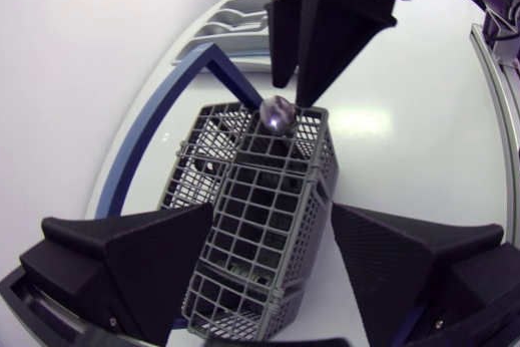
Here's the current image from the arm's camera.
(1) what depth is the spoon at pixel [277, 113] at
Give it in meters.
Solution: 0.184 meters
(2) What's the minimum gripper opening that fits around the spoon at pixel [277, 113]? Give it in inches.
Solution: 1.2 inches
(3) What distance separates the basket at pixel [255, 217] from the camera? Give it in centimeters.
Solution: 18.0 centimeters
